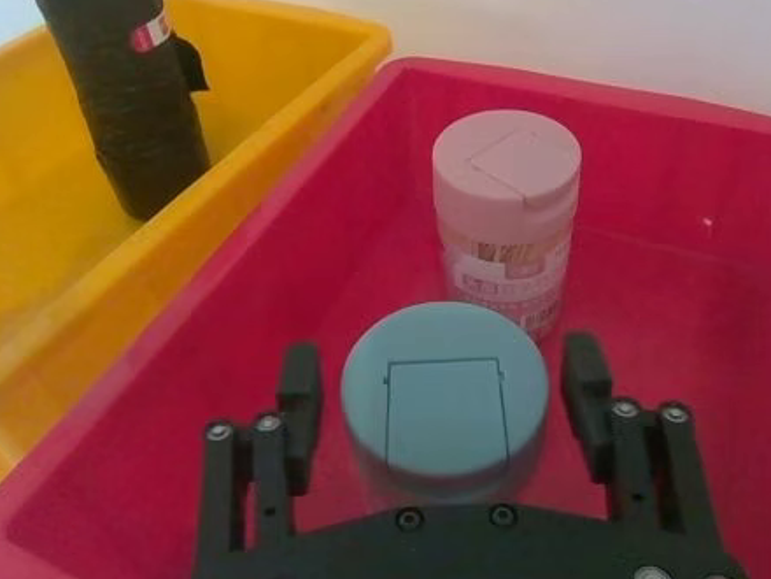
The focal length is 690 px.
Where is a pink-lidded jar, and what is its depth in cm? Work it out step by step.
Position in the image: (505, 218)
Edges: (434, 205), (572, 230)
Apparent size = sqrt((572 - 434)^2 + (230 - 205)^2) = 140 px
Actual size ≈ 4.7 cm
Depth = focal length * actual size / apparent size = 690 * 4.7 / 140 = 23.2 cm
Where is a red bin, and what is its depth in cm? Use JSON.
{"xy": [733, 302], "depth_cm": 27.7}
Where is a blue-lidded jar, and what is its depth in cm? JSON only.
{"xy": [437, 409], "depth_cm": 15.6}
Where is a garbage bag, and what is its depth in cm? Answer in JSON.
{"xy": [116, 25], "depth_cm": 26.8}
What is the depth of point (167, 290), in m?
0.241
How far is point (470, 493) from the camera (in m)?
0.149
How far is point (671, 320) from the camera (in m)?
0.274
